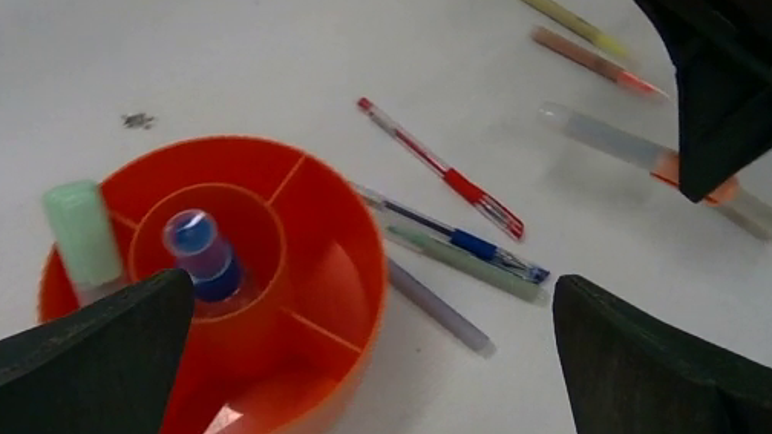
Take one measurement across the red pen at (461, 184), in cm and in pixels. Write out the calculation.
Physical size ~ 14.7 cm
Endpoints: (359, 102), (523, 234)
Apparent size = sqrt((523 - 359)**2 + (234 - 102)**2) = 211 px
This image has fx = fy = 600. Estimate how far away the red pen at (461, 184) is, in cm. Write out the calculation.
Depth = focal length * physical size / apparent size = 600 * 14.7 / 211 = 41.8 cm
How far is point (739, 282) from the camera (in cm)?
38.8
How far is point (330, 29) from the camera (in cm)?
46.3
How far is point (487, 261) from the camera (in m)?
0.374
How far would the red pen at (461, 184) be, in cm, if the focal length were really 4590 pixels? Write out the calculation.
Depth = focal length * physical size / apparent size = 4590 * 14.7 / 211 = 319.8 cm
